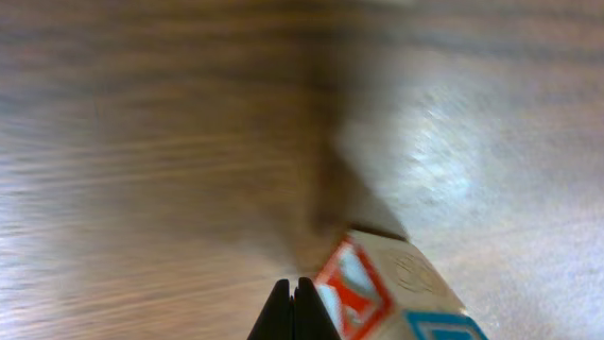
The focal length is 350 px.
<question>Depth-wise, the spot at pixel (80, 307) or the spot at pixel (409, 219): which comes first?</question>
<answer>the spot at pixel (80, 307)</answer>
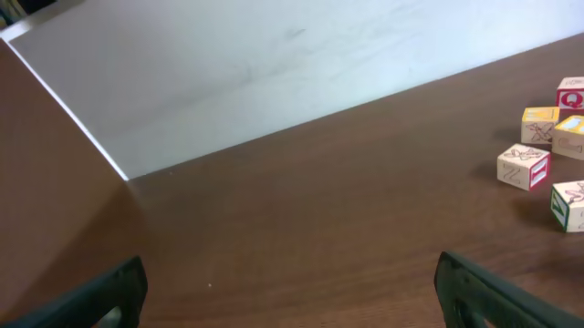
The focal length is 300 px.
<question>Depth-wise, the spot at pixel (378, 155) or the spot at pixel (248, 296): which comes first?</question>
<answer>the spot at pixel (248, 296)</answer>
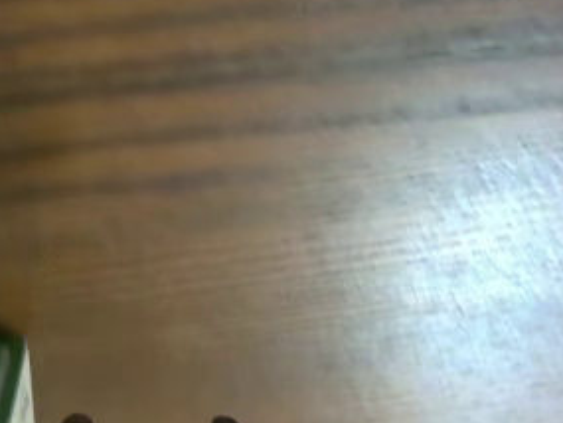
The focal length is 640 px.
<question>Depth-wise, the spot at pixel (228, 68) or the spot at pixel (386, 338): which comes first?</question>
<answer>the spot at pixel (228, 68)</answer>
